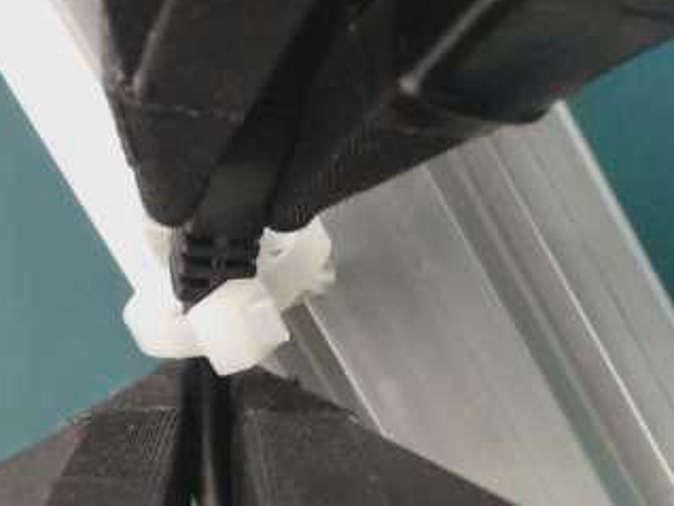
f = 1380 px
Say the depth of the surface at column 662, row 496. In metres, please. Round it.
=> 0.20 m
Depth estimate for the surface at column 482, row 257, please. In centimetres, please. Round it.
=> 19 cm
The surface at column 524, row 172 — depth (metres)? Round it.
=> 0.19 m
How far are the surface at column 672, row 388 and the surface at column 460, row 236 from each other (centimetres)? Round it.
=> 4 cm
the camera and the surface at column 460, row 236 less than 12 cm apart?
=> no
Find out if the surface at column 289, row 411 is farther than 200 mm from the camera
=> no
